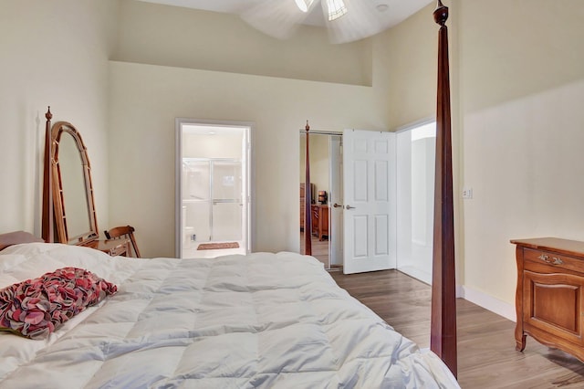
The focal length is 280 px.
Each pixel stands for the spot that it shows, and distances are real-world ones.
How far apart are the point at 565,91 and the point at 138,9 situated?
459 cm

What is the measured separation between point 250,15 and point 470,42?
2.32m

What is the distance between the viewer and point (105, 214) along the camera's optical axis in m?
3.31

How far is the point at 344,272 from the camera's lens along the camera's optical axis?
3.88 meters

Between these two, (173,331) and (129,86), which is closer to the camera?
(173,331)

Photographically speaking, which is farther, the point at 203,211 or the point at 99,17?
the point at 203,211

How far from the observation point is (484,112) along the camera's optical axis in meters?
2.80

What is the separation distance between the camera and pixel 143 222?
3.46m

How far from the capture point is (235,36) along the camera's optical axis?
12.9ft

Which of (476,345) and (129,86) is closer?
(476,345)

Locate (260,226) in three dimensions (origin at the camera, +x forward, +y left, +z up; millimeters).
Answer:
(3760, 418, -418)

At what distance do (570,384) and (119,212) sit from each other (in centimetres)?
423

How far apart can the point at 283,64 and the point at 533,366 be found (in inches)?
162

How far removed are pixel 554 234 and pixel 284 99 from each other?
10.3ft

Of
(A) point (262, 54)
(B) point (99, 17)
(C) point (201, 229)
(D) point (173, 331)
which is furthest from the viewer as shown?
(C) point (201, 229)

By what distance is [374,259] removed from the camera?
400 centimetres

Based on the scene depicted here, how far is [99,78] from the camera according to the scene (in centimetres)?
309

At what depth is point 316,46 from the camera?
165 inches

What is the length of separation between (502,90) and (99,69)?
4102 millimetres

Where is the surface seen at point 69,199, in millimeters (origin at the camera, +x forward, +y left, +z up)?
(2543, 1995, -45)

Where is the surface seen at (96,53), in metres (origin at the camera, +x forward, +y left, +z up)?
(3.02, 2.09, 1.50)

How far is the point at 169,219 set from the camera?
353 cm

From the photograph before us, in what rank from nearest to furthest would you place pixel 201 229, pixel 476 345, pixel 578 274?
pixel 578 274 < pixel 476 345 < pixel 201 229
